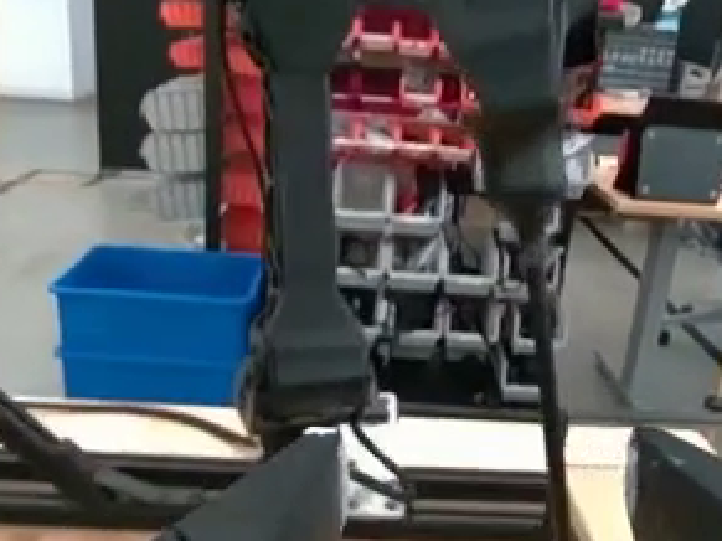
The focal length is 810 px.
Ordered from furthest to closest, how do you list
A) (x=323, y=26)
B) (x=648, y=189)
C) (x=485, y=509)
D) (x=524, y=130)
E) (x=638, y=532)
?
(x=648, y=189)
(x=485, y=509)
(x=323, y=26)
(x=524, y=130)
(x=638, y=532)

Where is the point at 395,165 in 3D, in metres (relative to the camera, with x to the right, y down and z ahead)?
(0.097, -0.279, 2.168)

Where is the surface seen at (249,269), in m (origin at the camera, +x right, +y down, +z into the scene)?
(-0.339, 0.000, 2.490)

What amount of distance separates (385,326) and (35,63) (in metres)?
3.937

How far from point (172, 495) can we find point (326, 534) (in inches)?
21.04

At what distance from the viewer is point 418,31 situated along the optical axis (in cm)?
211.6

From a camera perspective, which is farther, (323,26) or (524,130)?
(323,26)

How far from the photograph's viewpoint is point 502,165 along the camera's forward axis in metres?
0.229

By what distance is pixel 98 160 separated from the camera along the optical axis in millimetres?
4793

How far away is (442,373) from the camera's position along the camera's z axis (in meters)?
2.359

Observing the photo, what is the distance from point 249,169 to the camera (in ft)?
8.514

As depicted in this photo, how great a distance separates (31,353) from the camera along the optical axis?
2.711 metres

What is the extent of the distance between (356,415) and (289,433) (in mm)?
50

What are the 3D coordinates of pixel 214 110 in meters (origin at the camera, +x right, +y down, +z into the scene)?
(-0.451, -0.494, 2.555)

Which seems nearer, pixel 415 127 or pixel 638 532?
pixel 638 532

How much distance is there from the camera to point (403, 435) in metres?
0.704

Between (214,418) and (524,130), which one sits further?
(214,418)

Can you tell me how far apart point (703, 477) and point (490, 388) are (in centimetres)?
228.9

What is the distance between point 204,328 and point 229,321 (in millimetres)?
78

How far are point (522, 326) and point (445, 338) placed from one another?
22.8 cm

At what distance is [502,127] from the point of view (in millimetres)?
233

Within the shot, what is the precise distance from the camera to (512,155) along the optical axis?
0.230m

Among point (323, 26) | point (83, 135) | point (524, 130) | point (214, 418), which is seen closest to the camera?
point (524, 130)
